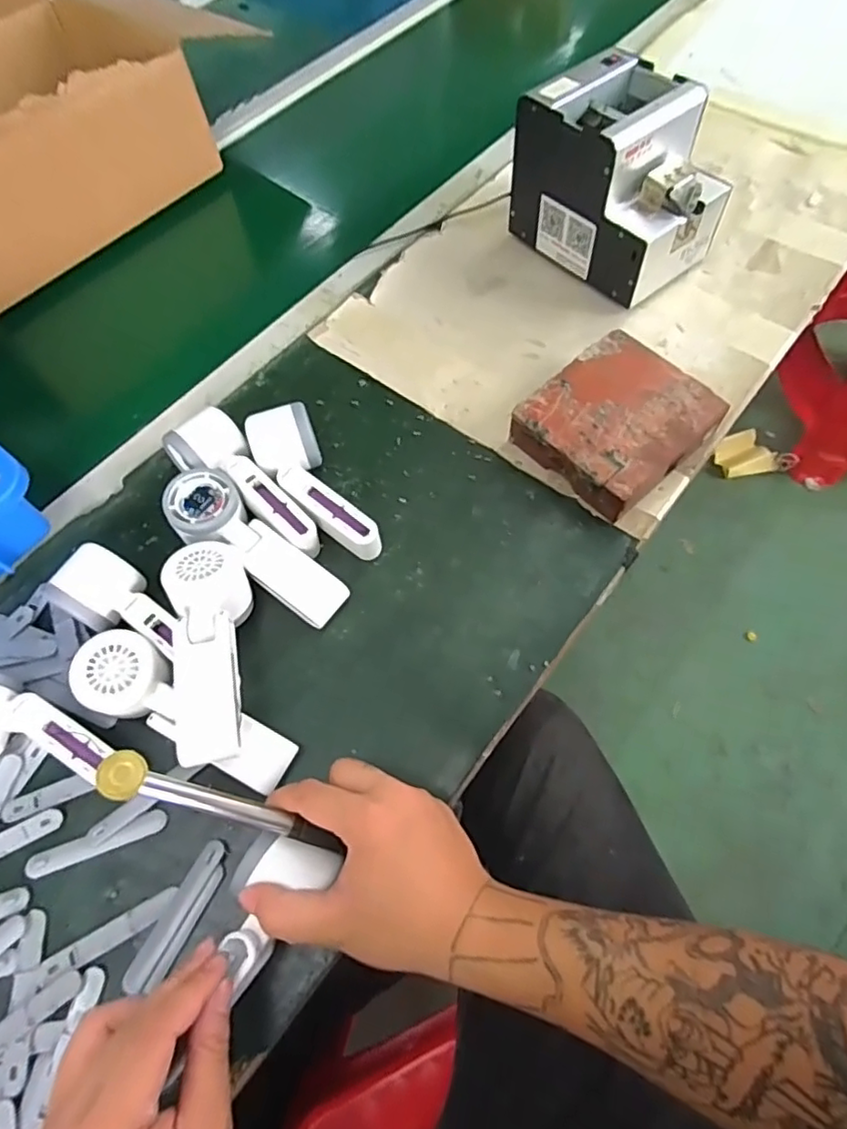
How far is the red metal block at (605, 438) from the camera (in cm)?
53.7
